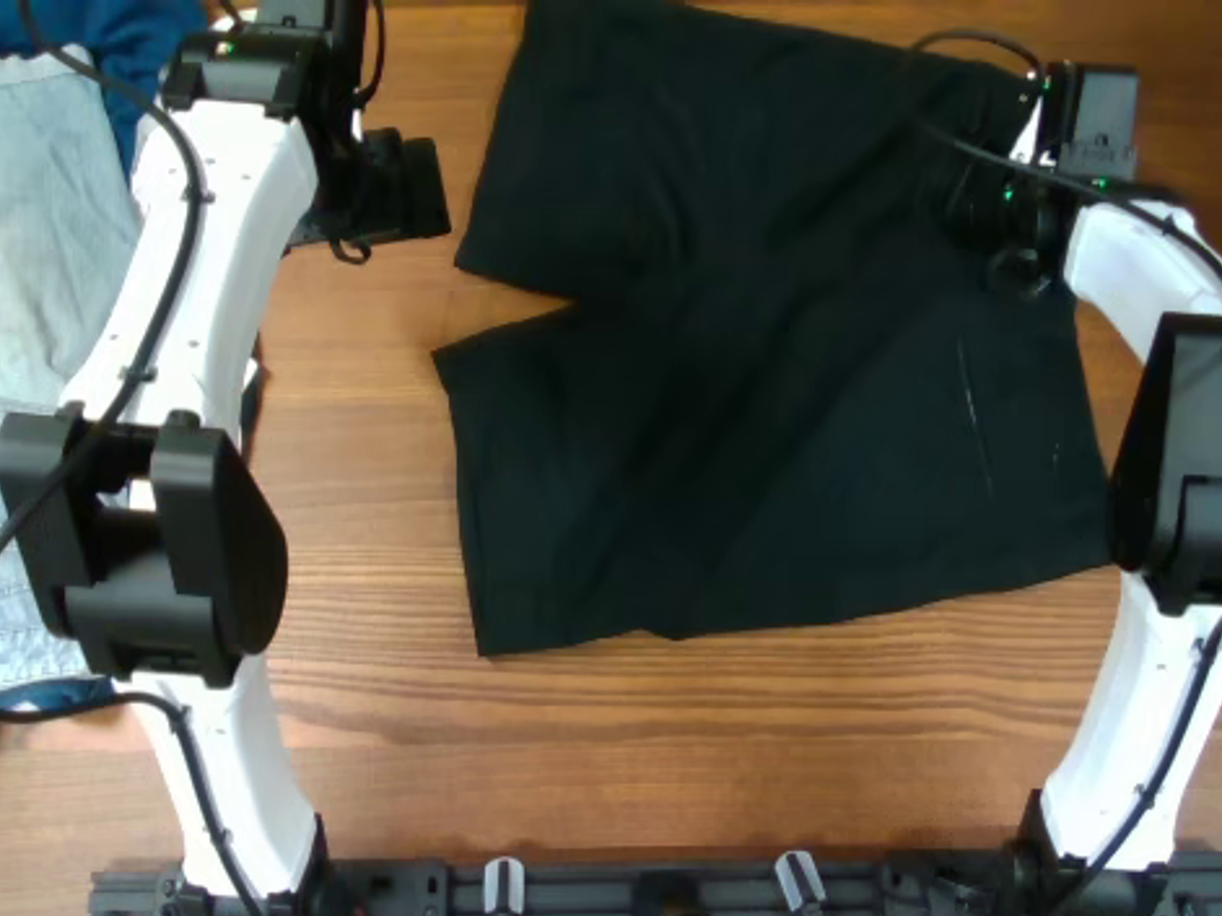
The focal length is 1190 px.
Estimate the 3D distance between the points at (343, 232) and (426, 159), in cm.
8.0
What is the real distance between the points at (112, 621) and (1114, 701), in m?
0.501
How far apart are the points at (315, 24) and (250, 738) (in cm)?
38.0
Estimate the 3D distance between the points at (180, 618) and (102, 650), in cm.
4.6
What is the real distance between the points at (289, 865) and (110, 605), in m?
0.226
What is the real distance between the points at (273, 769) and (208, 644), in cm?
15.1
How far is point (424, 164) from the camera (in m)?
0.792
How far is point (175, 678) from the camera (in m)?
0.544
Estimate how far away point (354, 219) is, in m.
0.748
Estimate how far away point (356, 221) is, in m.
0.755
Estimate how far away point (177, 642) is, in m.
0.520
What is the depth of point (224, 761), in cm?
58.8
